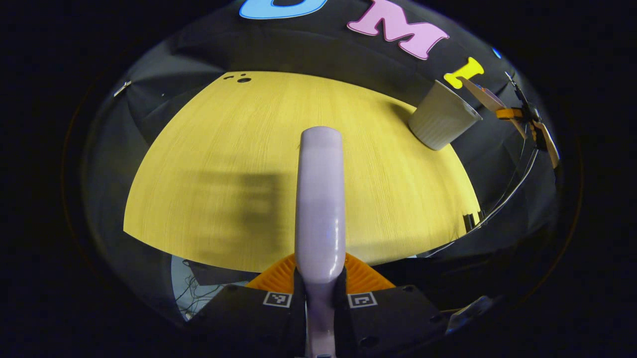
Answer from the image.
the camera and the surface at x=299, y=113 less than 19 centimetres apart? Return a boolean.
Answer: false
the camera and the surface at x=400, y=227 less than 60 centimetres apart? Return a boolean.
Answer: true
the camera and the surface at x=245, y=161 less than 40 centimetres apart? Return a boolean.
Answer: true
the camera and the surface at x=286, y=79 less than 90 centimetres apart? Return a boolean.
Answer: true
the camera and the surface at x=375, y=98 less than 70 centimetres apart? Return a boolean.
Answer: true
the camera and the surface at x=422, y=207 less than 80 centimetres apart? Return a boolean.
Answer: true
